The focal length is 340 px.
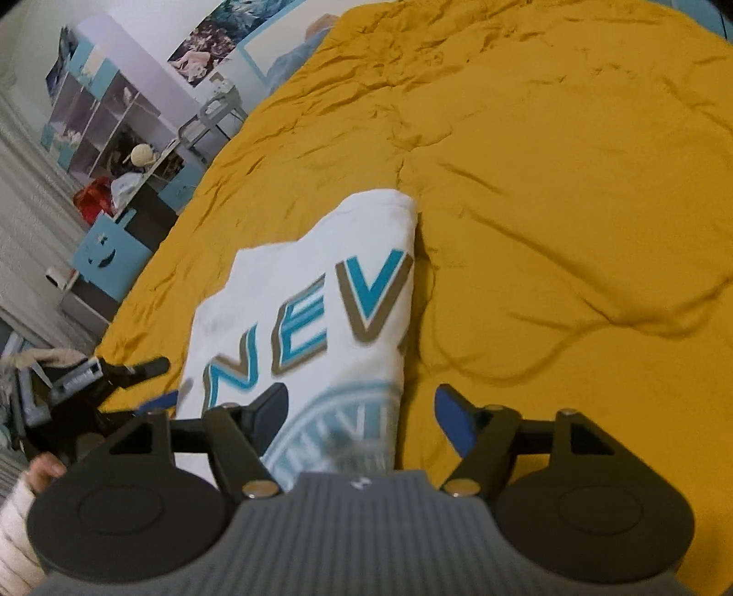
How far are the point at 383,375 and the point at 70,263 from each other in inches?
108.99

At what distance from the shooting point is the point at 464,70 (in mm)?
452

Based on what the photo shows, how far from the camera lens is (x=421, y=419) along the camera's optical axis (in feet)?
0.581

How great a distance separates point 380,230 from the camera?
0.255 meters

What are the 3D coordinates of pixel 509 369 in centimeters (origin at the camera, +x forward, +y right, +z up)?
(16.3, 7.7, -3.0)

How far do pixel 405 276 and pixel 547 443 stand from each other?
0.163 metres

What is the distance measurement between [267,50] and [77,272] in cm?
168.0

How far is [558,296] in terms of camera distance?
0.553 feet

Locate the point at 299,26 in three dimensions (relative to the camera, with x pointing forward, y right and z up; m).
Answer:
(1.223, -0.293, 1.386)

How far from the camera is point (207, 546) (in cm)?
4.1

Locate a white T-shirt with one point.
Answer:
(316, 294)

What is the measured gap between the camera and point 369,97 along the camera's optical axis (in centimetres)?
65.4

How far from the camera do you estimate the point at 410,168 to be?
34.1 cm

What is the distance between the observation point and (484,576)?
0.036 meters

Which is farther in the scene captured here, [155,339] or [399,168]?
[155,339]

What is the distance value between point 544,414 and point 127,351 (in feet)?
2.191

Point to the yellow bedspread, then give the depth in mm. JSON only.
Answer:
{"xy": [573, 206], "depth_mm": 190}

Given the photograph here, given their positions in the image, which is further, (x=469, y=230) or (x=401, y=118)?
(x=401, y=118)

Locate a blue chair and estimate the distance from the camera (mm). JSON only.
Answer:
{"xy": [109, 252], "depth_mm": 1532}

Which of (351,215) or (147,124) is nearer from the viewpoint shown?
(351,215)
